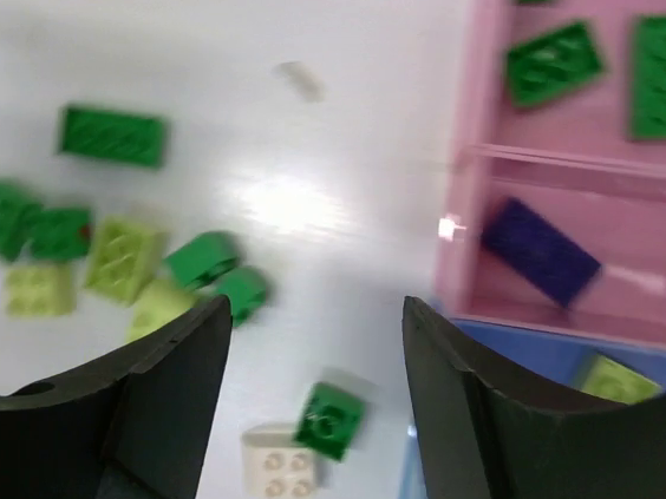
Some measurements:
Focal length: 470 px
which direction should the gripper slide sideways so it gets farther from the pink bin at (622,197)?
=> left
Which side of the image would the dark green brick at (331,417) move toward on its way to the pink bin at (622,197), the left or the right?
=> right
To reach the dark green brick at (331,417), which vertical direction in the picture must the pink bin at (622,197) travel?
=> down
